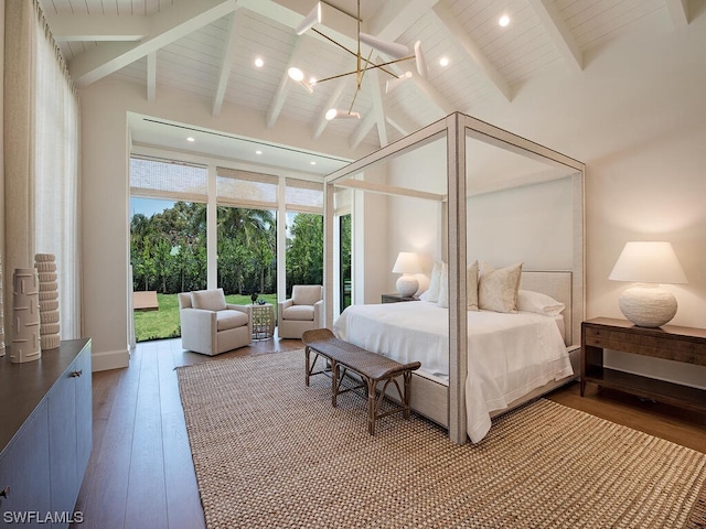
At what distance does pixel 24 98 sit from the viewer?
6.85 feet

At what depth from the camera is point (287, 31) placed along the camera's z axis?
3777mm

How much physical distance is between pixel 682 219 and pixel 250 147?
17.0 feet

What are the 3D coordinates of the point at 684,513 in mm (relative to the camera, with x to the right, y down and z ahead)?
(1581, 1187, 1585)

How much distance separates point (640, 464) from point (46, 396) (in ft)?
9.75

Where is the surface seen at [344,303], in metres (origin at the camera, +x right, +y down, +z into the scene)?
(-0.17, 0.81, 6.84)

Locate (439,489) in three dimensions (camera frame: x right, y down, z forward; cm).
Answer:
(45, 118, 173)

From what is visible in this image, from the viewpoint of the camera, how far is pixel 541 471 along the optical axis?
189 cm

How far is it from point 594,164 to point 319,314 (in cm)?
391

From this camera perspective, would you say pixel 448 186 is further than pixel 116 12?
No

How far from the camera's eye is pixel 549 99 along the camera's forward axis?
3.72 metres

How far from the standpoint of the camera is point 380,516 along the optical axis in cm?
156

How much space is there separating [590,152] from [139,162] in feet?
19.0

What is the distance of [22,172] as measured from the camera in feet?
6.84

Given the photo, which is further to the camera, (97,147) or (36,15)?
(97,147)

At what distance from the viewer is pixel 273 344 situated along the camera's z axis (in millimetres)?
4848

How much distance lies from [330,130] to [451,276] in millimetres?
4162

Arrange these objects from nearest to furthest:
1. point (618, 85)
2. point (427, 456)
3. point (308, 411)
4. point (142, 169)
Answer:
point (427, 456) → point (308, 411) → point (618, 85) → point (142, 169)

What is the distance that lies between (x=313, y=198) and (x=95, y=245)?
3620 mm

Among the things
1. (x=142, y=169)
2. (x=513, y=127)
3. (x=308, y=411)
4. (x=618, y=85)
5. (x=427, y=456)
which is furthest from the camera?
(x=142, y=169)

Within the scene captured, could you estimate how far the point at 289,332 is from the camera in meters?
5.08

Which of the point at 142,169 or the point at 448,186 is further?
the point at 142,169

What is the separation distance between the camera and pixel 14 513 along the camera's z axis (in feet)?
2.89
